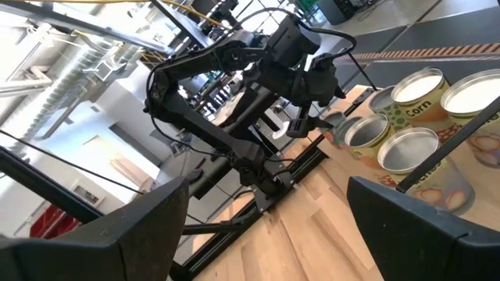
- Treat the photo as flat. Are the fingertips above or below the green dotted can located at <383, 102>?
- Below
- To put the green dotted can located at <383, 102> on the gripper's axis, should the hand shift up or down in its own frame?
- Down
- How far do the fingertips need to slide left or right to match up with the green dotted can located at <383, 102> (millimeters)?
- Right 238 millimeters
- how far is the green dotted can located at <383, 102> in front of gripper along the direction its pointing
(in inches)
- 14.3 inches
